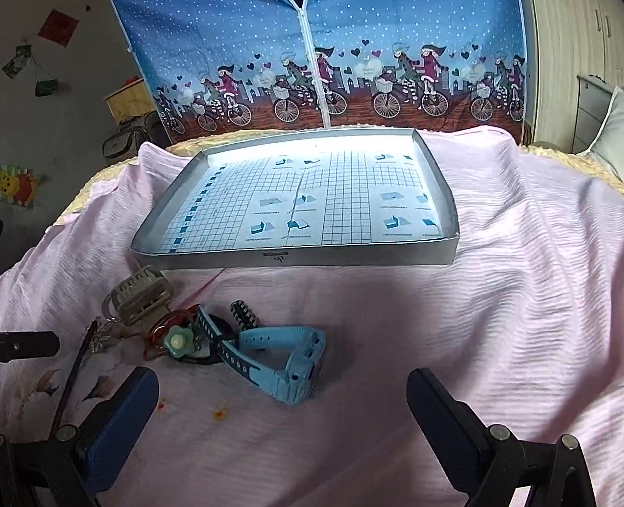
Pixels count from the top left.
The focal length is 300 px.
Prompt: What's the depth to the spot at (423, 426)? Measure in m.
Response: 0.086 m.

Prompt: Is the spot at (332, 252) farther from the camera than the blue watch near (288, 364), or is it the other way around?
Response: The spot at (332, 252) is the farther one.

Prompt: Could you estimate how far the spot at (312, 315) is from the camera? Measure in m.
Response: 0.236 m, roughly.

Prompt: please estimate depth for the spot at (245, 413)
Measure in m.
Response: The camera is 0.164 m from the spot at (245, 413).

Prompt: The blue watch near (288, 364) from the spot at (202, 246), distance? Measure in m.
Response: Estimated: 0.210 m.

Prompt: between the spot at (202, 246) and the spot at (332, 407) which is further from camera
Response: The spot at (202, 246) is more distant.

